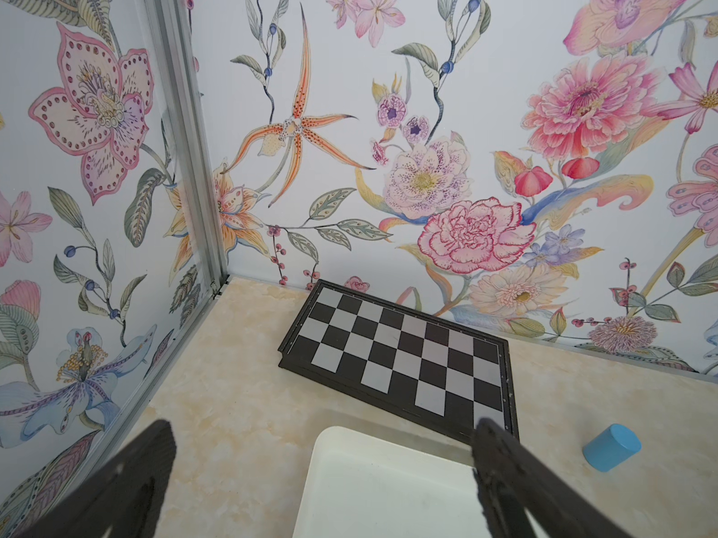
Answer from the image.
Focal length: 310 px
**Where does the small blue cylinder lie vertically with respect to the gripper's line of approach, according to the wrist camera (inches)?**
9.5 down

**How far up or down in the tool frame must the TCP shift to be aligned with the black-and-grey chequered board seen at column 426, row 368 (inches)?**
8.8 down

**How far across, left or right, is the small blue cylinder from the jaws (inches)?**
13.1 right

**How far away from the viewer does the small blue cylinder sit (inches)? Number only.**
13.7

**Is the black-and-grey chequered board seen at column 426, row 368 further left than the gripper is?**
No.

